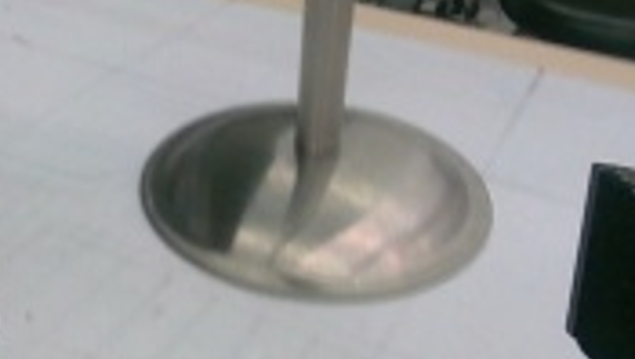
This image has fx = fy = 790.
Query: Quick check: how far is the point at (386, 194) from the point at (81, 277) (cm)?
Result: approx. 12.9 cm
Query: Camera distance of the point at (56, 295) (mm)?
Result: approx. 271 mm
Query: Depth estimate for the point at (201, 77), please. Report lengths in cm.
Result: approx. 42.8 cm
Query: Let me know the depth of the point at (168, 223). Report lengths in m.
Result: approx. 0.308 m
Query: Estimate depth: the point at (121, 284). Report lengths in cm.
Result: approx. 28.0 cm
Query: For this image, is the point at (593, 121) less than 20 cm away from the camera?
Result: no
